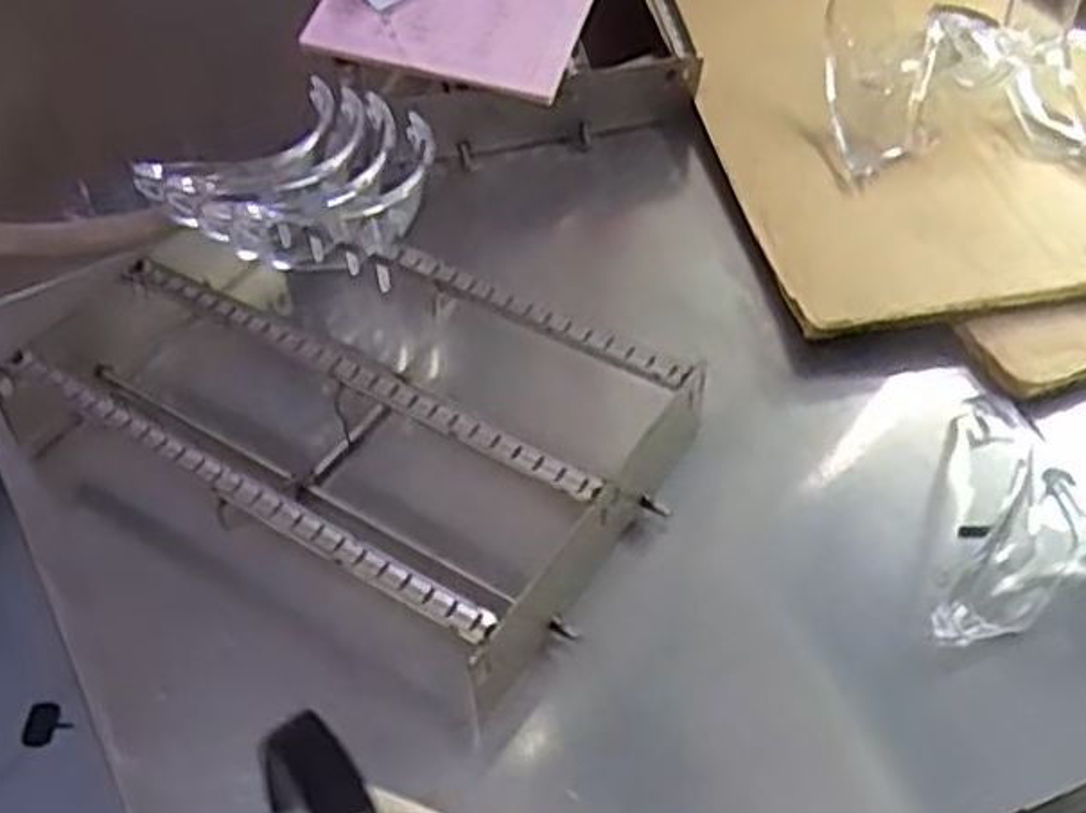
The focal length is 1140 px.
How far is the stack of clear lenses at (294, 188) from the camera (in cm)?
65.7
